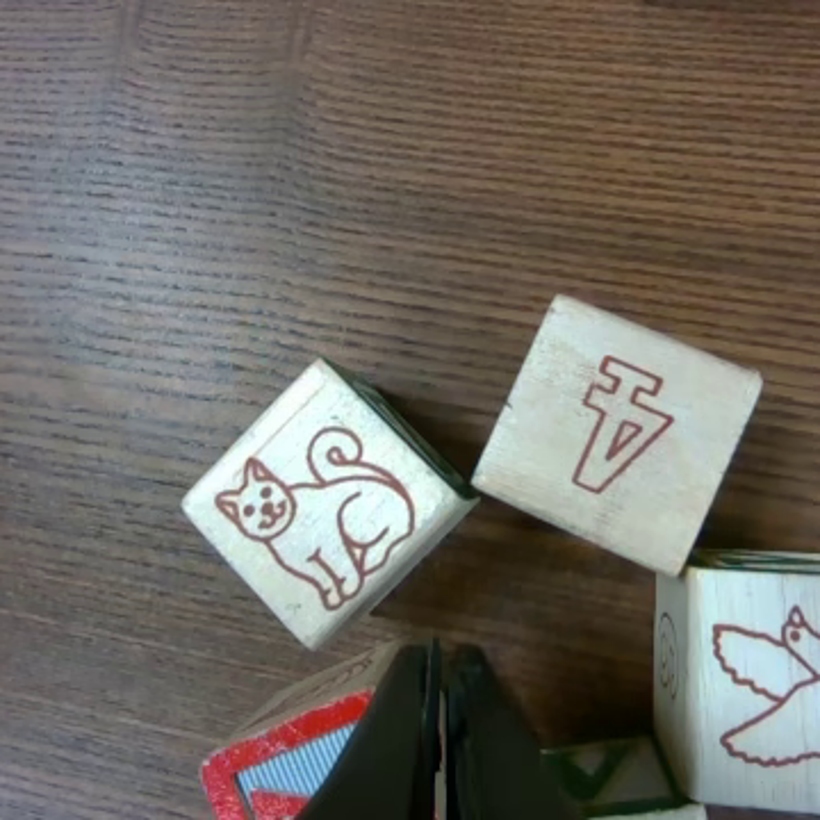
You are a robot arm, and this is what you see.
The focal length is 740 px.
Q: Along the horizontal axis of the image, is the green-marked scrap left or right of the cat cube at <329, 502>?
A: right
Q: What horizontal direction, left or right, takes the cat cube at <329, 502> to the circle in this picture?
A: right
Q: To end up at the cat cube at <329, 502>, should the letter cube at <616, 433> be nudged left or right?
A: left
Q: Compared with 54mm, is the letter cube at <616, 433> wider? Write 1 for yes and 0 for no.
A: 0
Q: To get to the bird cube at <791, 673>, does the cat cube at <329, 502> need to travel up or down in the frame?
A: down
Q: Which way in the image, up or down, should the robot move the cat cube at <329, 502> to put it at the red-faced cube at <285, 771>?
A: down
